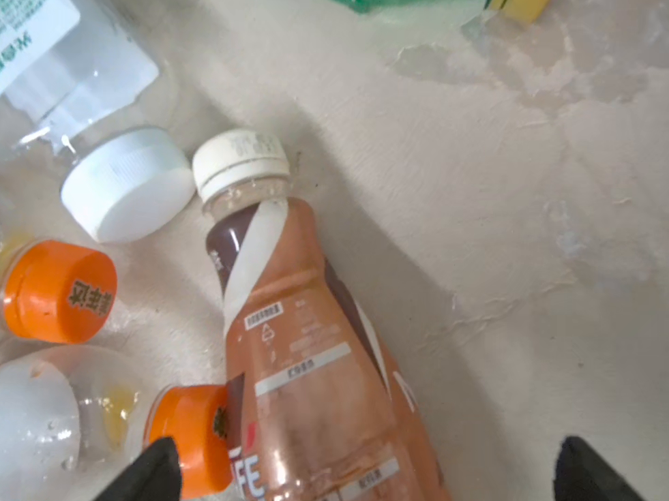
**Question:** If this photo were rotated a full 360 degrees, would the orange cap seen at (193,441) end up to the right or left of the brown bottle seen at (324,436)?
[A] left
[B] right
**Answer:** A

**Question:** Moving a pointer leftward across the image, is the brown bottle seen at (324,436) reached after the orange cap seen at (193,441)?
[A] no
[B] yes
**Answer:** A

